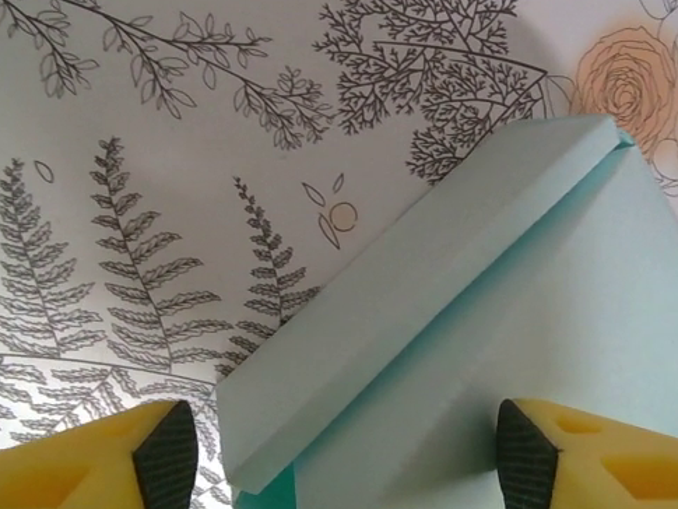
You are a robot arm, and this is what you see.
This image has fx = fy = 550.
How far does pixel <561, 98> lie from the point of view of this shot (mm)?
148mm
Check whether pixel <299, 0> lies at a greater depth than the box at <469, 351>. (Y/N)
Y
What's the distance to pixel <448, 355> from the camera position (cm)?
10.1cm
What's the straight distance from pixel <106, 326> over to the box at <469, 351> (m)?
0.081m
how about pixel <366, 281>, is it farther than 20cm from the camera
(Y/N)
N
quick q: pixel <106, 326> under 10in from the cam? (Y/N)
Y
